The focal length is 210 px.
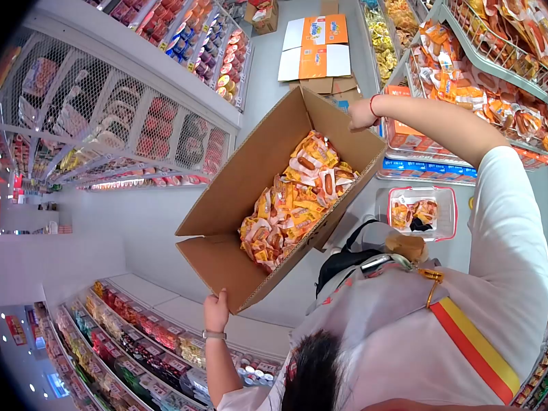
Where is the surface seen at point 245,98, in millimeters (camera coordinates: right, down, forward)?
(-260, -914, 1630)

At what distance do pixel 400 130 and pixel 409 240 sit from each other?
42.3 centimetres

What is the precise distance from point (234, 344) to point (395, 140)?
1505 millimetres

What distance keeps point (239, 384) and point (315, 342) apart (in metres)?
0.311

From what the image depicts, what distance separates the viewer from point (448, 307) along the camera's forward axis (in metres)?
0.149

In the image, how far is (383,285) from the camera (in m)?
0.254

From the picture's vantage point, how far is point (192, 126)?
118.0 centimetres

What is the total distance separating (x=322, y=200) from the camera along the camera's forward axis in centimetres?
72.0

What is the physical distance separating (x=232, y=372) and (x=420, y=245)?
557 millimetres

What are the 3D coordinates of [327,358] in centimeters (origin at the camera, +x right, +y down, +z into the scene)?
(6.1, 18.5, 20.0)

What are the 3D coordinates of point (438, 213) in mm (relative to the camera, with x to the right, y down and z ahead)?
(1077, 49, 1078)

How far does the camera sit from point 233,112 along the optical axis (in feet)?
5.074

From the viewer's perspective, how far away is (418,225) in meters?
1.132

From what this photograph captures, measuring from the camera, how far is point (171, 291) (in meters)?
1.970

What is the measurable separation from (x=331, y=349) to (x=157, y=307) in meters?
1.899

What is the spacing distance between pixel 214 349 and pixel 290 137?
0.627 meters

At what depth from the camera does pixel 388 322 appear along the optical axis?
0.188m

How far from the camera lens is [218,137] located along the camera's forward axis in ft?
4.826
